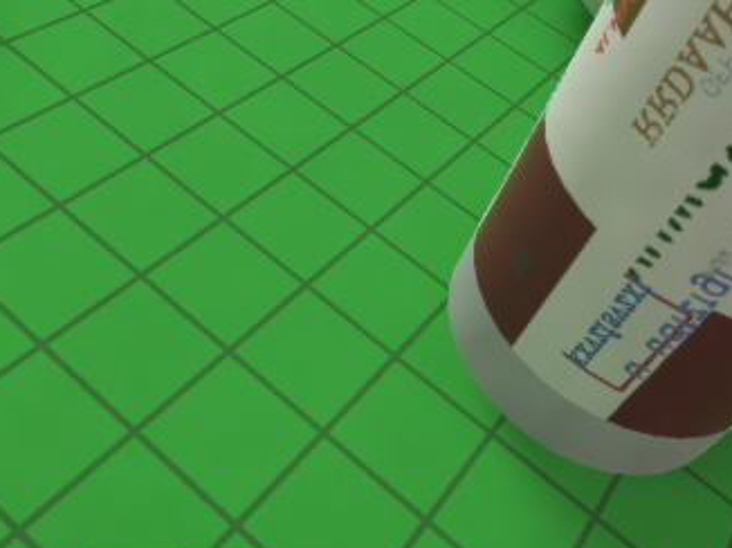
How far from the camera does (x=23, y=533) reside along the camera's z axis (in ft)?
0.419

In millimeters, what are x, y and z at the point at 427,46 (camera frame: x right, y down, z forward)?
(17, -64, 236)

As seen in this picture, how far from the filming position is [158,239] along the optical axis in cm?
16.8

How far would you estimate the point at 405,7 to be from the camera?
24.5cm

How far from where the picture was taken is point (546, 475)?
6.28 inches

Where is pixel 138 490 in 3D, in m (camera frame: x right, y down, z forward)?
(-0.036, 0.034, 0.136)

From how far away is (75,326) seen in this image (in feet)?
0.495

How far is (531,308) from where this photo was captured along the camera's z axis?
0.487 feet

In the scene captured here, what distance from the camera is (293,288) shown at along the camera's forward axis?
0.556ft

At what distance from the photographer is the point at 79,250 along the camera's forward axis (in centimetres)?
16.1

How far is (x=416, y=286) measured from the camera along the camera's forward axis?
0.179 metres
